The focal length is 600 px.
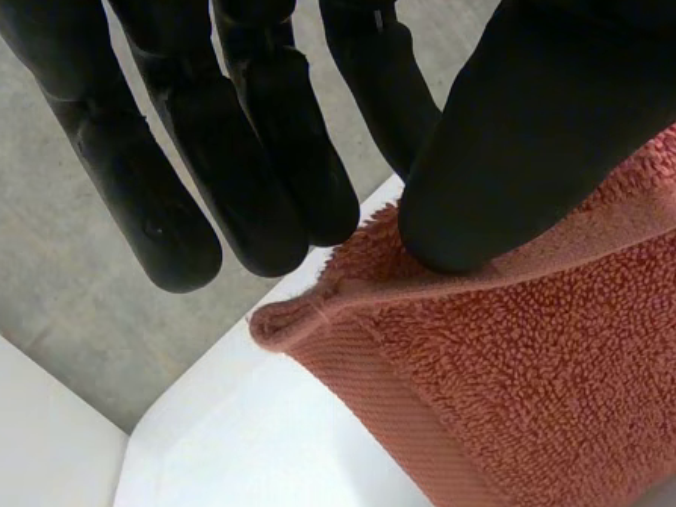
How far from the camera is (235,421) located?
44.6 cm

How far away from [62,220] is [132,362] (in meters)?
0.169

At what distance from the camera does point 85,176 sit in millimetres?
600

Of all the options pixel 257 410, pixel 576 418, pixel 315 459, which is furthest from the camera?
pixel 257 410

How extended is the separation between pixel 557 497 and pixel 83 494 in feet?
1.507

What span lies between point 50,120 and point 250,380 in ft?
1.077

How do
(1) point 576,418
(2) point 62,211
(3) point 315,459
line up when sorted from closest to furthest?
(1) point 576,418
(3) point 315,459
(2) point 62,211

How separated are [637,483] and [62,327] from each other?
1.952 ft

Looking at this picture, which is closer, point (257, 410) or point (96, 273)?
point (257, 410)

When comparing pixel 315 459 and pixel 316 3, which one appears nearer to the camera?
pixel 315 459

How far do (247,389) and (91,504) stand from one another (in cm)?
17.3

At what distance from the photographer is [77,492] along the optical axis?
493 mm

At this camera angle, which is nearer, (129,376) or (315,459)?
(315,459)

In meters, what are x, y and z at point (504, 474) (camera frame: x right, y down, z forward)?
(0.045, 0.060, 0.158)

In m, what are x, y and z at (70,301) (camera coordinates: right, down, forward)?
(-0.281, 0.051, 0.620)

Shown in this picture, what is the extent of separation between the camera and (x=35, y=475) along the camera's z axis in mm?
471

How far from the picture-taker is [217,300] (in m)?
0.654

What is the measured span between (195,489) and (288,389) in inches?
3.73

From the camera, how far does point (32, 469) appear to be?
1.551 feet

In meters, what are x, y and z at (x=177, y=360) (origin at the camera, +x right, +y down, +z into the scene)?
(-0.179, 0.120, 0.657)

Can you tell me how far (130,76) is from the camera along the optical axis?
0.589m

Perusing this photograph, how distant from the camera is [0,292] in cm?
60.4

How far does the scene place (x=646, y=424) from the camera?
0.161m
